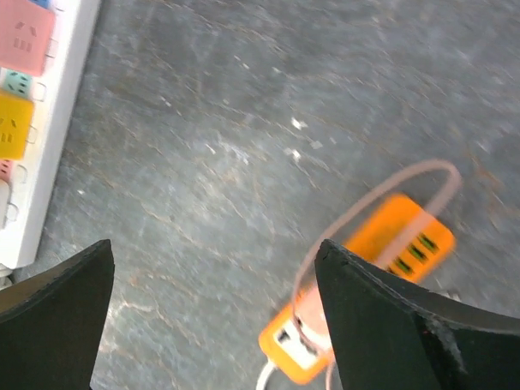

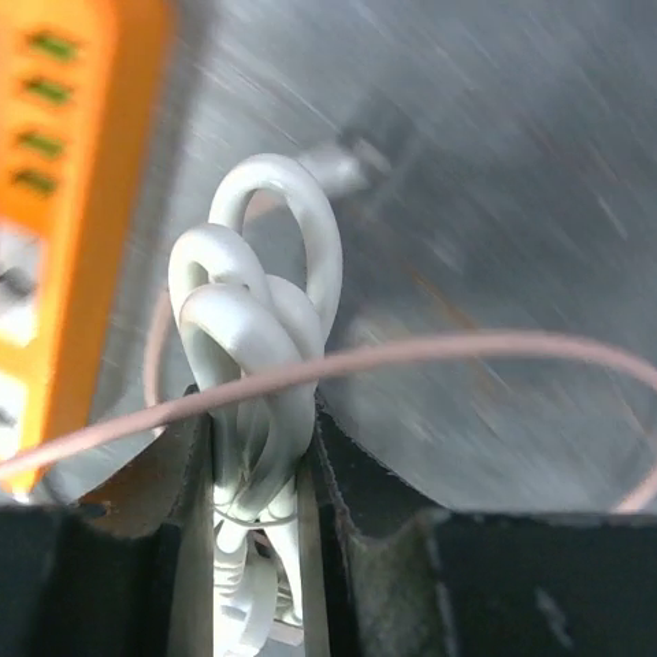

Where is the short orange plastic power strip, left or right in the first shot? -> right
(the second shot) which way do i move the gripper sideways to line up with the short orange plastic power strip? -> left
